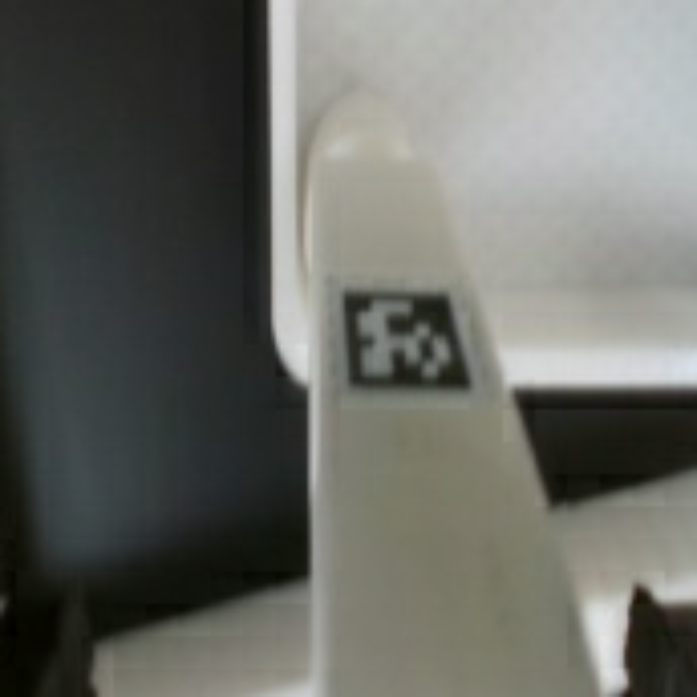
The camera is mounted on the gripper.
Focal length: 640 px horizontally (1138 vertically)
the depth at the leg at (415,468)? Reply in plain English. Along the camera's viewing axis, the leg at (415,468) is 9.2 centimetres out.
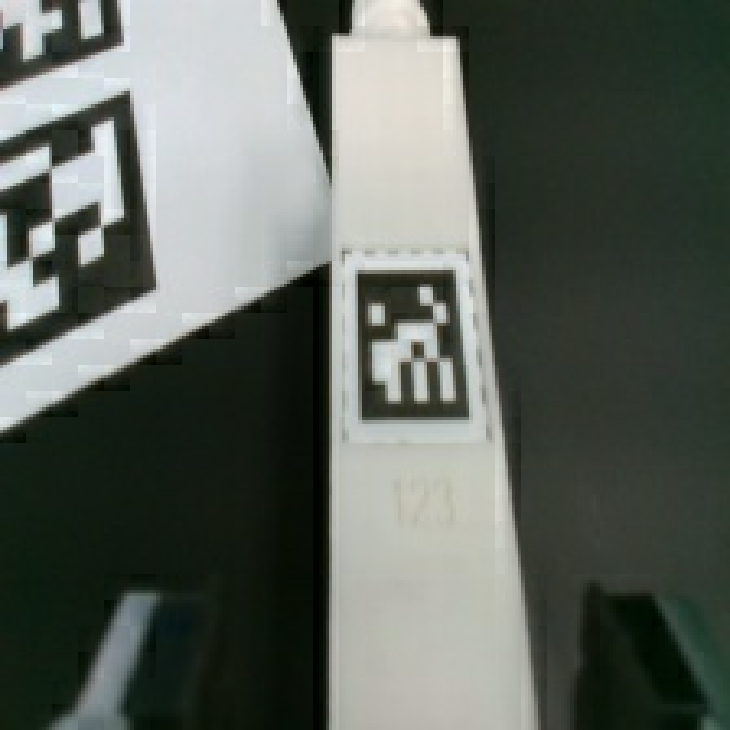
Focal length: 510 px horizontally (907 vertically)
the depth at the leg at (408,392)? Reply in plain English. Along the camera's viewing axis, the leg at (408,392) is 9.2 centimetres out.
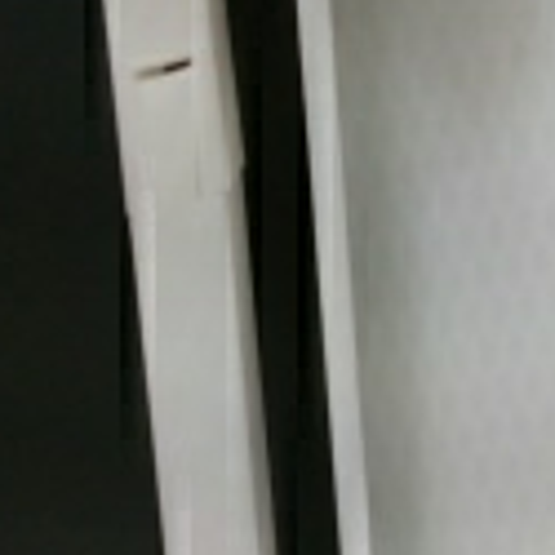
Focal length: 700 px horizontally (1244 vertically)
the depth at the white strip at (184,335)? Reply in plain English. Along the camera's viewing axis, the white strip at (184,335) is 14.5 centimetres out.
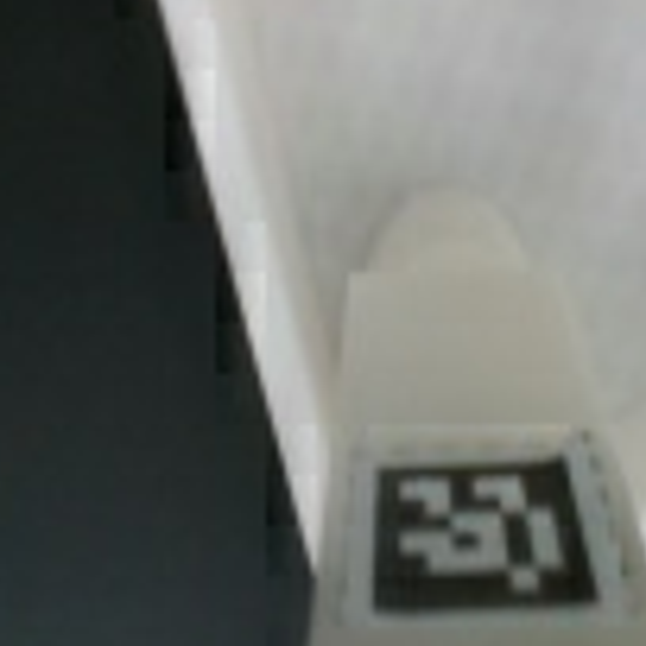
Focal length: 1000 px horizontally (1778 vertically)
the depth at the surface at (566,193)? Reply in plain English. Along the camera's viewing axis, the surface at (566,193) is 17.3 centimetres out.
